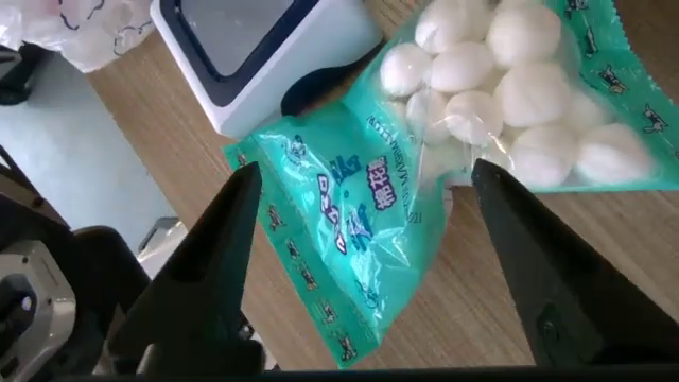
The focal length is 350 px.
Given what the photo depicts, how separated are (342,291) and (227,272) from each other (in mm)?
120

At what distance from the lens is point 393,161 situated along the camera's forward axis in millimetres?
172

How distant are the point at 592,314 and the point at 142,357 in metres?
0.09

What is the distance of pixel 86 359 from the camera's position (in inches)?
14.83

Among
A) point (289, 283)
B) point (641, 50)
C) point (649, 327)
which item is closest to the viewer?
point (649, 327)

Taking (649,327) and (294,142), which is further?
(294,142)

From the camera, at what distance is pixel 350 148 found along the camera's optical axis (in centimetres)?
18.2

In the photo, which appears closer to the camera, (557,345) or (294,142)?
(557,345)

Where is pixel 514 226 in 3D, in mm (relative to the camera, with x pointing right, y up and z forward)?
(49, -10, 96)

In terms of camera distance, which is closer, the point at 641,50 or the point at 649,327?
the point at 649,327

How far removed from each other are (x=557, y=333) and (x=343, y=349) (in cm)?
13.0

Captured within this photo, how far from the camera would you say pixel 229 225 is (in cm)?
9.2

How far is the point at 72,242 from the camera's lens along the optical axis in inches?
16.71

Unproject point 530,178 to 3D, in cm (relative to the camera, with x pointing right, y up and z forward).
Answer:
(7.6, 0.5, 13.6)

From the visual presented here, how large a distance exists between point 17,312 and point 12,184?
6.02 inches

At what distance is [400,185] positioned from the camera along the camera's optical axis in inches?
6.58

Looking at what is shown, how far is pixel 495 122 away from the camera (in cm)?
14.2

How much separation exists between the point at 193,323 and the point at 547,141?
13.7cm

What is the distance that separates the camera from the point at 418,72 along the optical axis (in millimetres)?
159

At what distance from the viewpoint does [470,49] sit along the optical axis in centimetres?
14.8

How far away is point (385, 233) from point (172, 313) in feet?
0.37

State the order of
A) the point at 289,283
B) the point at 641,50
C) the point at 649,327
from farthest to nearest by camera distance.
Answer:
the point at 289,283, the point at 641,50, the point at 649,327

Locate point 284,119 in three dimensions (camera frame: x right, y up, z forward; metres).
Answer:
(-0.032, 0.042, 0.202)
